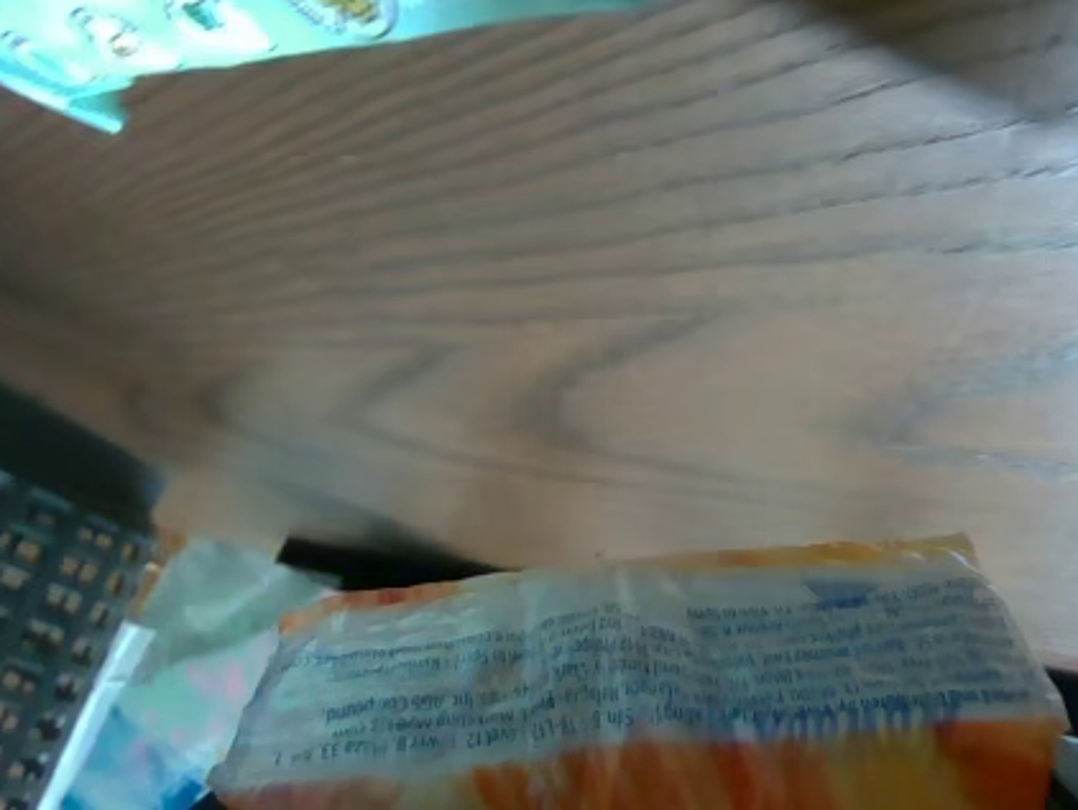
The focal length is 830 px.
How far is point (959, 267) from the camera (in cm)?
12.3
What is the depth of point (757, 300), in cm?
14.8
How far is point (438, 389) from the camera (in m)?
0.24
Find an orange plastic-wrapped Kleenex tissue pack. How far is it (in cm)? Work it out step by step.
Location: (734, 729)
Opposite edges: (232, 748), (1064, 720)
Size in the image = √((1064 - 232)² + (748 - 720)²) = 832 px
Actual size ≈ 6.9 cm
Depth = focal length × actual size / size in the image = 830 × 6.9 / 832 = 6.9 cm
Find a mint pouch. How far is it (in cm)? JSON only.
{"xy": [65, 44], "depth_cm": 11.0}
